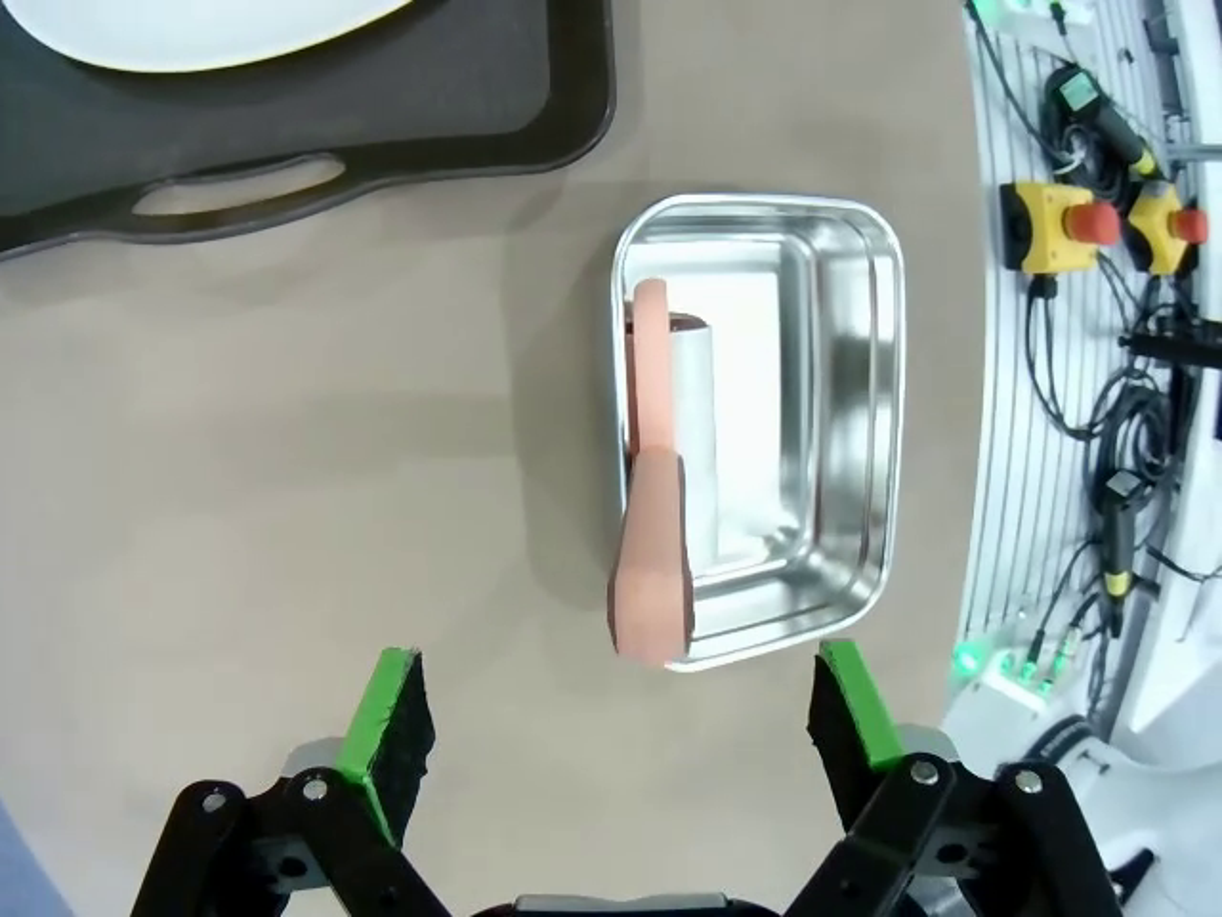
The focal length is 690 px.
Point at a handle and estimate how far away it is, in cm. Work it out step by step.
Pixel: (650, 562)
Endpoints: (649, 279), (649, 665)
Size in pixels = 665 - 279 = 386 px
Physical size ≈ 13.0 cm
Distance from the camera = focal length × physical size / size in pixels = 690 × 13.0 / 386 = 23.2 cm
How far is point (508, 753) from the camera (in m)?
0.33
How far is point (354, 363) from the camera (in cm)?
26.1
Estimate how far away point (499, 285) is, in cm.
27.1
